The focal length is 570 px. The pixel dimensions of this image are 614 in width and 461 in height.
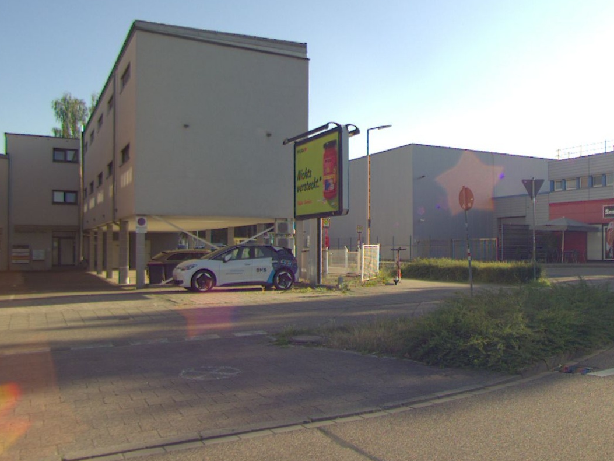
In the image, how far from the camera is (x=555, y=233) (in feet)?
122

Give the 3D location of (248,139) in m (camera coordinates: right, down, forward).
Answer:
(-2.38, -3.66, 24.36)

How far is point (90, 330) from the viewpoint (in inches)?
371

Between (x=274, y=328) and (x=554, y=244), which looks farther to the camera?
(x=554, y=244)

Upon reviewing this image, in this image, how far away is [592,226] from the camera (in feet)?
113

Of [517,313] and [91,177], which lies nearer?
[517,313]

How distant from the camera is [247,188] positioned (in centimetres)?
2427

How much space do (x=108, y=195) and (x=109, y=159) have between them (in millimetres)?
1582

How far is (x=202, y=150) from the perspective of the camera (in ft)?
77.2

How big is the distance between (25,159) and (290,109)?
2688cm

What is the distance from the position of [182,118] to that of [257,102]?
322 cm

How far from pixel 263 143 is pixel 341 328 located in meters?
16.1

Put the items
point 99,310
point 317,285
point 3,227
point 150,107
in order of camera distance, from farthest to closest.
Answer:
point 3,227 → point 150,107 → point 317,285 → point 99,310

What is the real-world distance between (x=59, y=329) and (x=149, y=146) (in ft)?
46.2

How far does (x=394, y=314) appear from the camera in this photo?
35.3 feet

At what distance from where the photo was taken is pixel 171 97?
908 inches

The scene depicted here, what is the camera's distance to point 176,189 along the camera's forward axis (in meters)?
23.1

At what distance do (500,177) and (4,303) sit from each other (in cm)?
5387

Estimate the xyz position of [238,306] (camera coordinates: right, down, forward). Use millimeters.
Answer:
(-1384, 1511, 12064)

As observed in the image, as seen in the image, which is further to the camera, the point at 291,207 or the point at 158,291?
the point at 291,207

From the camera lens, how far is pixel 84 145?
41369 millimetres

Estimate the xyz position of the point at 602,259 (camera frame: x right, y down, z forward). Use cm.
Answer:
(1704, 164, 3154)

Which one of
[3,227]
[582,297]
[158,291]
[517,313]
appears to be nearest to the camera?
[517,313]
